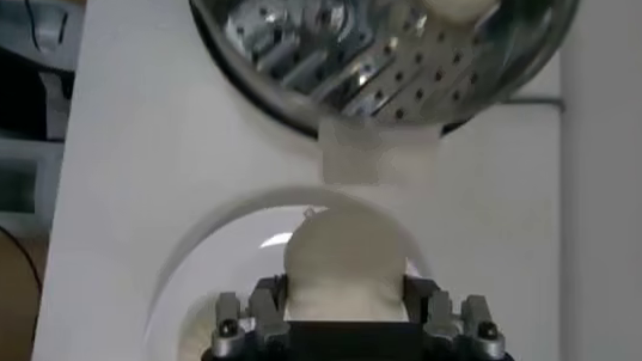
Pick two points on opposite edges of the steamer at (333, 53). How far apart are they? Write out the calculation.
Physical span ≈ 23.9 cm
Edge pixels: (212, 53), (554, 53)
Apparent span = 554 − 212 = 342 px
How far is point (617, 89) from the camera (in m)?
0.459
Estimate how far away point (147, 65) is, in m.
0.452
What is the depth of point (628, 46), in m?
0.444
